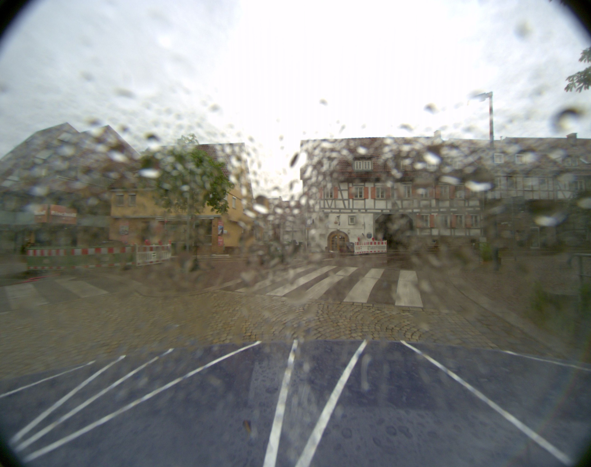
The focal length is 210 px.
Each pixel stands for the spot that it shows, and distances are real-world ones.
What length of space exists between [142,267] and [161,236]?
1065 centimetres

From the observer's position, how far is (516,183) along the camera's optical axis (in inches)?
776

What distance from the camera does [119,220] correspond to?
19.7 m

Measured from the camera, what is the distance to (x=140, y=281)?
24.2 feet

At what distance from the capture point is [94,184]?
69.2 ft

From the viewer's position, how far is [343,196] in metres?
19.9

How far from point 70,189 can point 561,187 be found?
152 ft

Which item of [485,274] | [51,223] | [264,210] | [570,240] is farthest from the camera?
[264,210]

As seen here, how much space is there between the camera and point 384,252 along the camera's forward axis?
1713 cm

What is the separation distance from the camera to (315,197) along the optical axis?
23555 mm

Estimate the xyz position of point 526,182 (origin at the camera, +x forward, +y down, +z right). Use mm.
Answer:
(22260, -5687, 24648)

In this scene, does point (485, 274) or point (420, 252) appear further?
point (420, 252)

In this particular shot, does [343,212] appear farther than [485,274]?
Yes

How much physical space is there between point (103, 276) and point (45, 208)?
1768 centimetres

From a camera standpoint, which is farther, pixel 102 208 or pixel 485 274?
pixel 102 208

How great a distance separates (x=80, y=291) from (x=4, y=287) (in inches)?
124

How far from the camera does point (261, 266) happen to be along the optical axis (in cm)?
1016

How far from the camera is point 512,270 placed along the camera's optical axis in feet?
25.5

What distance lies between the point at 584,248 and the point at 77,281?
124 feet

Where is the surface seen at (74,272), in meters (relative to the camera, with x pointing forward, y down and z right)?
(10.11, 1.78, -10.82)

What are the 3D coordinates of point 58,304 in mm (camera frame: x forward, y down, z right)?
(5049, 1668, -5790)

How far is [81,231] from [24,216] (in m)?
4.07

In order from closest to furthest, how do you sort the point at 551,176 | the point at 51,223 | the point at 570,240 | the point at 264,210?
the point at 51,223 < the point at 551,176 < the point at 570,240 < the point at 264,210
